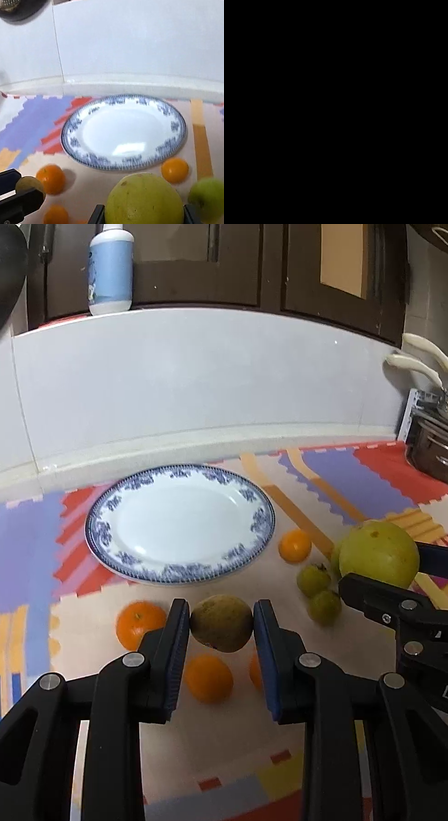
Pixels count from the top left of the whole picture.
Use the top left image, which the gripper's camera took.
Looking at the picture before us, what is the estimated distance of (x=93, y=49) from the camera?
16.44 inches

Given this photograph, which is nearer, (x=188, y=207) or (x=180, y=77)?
(x=188, y=207)

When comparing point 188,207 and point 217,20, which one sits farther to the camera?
point 217,20

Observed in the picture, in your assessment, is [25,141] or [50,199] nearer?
[50,199]

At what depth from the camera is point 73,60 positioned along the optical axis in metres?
0.445

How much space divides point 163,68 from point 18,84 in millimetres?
413

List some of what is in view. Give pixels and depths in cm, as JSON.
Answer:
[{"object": "green apple", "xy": [211, 198], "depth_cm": 15.4}, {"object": "plate", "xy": [172, 143], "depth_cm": 27.5}]

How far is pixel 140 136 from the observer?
1.026 feet

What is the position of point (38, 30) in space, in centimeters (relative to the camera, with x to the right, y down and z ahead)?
(-18.9, -21.3, 42.4)

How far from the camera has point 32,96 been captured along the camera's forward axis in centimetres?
50.5

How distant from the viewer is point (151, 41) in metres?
0.370

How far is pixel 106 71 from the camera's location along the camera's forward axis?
1.433ft

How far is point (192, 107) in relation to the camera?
373mm

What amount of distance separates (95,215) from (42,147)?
260mm

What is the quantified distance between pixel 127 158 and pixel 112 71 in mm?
233

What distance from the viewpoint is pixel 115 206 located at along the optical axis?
0.307 ft

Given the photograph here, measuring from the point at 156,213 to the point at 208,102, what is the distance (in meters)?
0.356

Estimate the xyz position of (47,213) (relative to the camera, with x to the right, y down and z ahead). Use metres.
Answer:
(-0.077, 0.107, 0.181)
